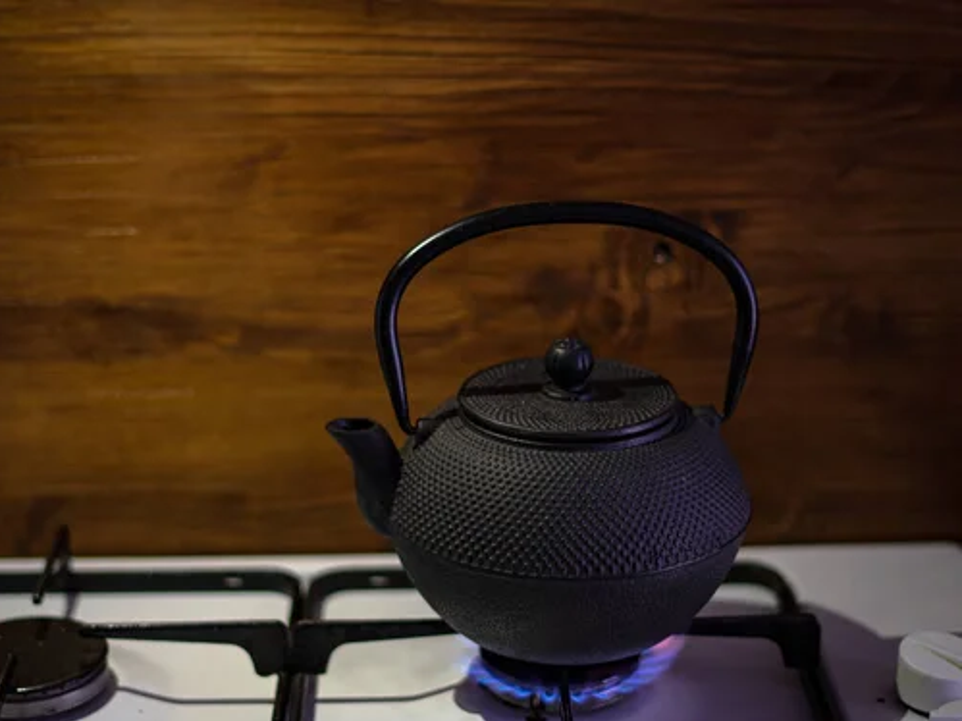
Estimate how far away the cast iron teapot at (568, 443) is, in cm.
83.4
